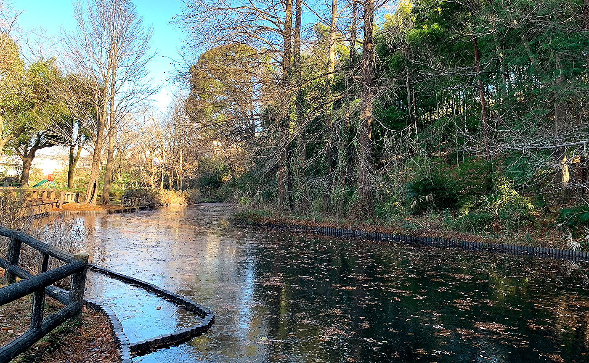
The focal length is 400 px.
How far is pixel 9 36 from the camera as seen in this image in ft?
49.6

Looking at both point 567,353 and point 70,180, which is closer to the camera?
point 567,353

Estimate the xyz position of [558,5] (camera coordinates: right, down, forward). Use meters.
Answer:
(8.66, -5.78, 13.12)

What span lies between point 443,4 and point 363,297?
15.6 meters

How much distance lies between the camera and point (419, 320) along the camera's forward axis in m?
5.85

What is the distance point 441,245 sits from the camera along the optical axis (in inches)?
525

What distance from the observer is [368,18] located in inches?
653

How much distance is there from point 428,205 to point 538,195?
3.97 m

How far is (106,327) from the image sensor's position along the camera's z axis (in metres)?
4.84

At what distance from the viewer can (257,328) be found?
530 centimetres

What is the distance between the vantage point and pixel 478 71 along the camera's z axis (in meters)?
16.7

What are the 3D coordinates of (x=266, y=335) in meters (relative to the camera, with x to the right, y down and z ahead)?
(-0.35, 1.95, 5.07)

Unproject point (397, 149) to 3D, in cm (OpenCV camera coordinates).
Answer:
(391, -122, 1515)

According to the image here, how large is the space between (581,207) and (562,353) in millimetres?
10036

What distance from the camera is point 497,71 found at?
16.8 meters

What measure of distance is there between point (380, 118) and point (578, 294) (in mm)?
12688

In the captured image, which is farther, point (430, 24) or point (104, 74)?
point (104, 74)

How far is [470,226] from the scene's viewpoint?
47.2 ft

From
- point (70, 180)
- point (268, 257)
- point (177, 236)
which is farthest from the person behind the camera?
point (70, 180)

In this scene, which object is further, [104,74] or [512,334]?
[104,74]

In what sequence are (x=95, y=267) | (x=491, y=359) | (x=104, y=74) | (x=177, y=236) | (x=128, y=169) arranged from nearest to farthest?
(x=491, y=359) < (x=95, y=267) < (x=177, y=236) < (x=104, y=74) < (x=128, y=169)

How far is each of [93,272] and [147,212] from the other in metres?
18.4

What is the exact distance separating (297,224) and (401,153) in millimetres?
5333
